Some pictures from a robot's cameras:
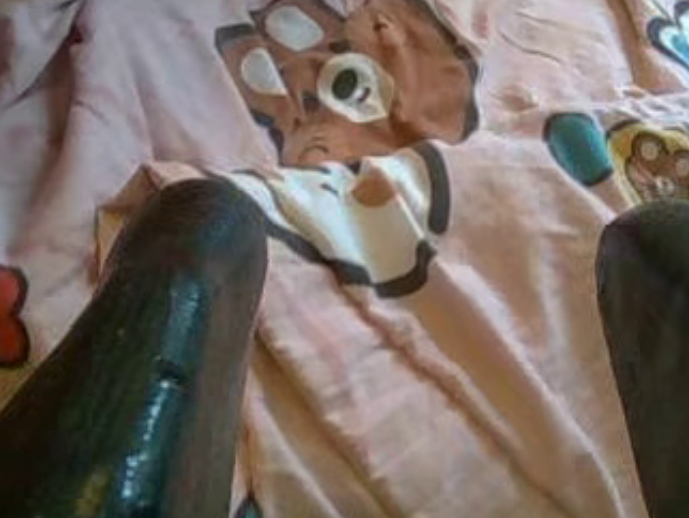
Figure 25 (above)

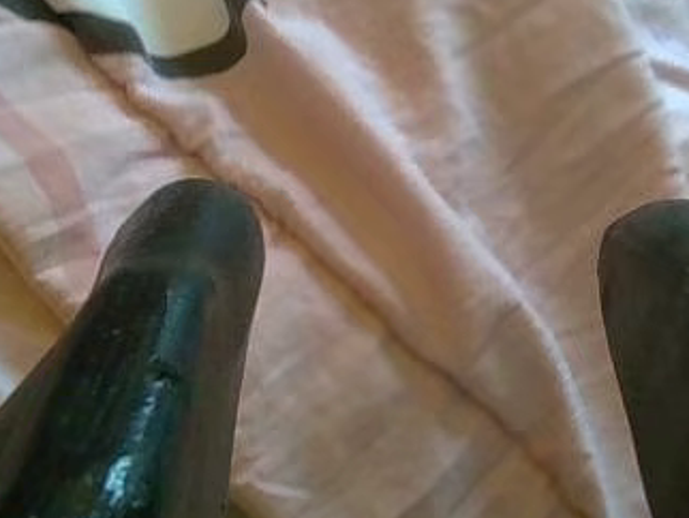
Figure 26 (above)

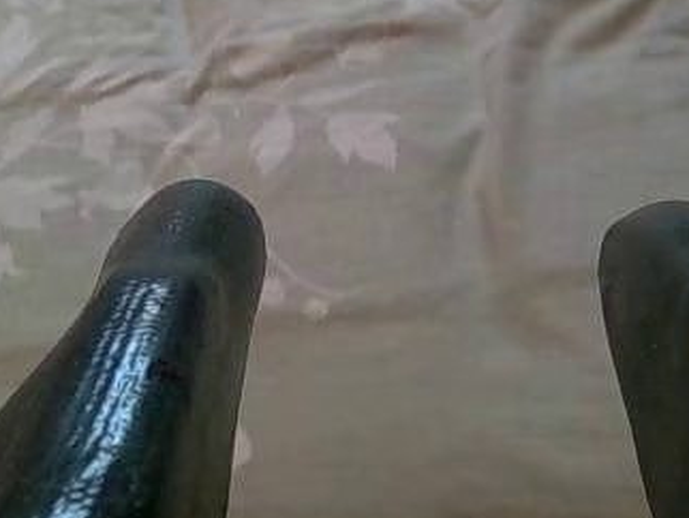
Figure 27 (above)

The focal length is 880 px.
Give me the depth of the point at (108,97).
40.9 centimeters

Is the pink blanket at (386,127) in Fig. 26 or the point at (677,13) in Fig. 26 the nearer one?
the pink blanket at (386,127) in Fig. 26

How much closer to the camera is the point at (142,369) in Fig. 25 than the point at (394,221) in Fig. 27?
29.0 centimeters

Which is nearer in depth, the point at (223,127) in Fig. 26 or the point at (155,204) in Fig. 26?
the point at (155,204) in Fig. 26

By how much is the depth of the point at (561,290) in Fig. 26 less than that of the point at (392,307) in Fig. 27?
12.5 centimeters

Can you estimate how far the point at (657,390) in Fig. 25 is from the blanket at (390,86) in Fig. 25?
46.7 centimeters

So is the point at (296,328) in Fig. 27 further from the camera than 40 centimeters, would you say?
no

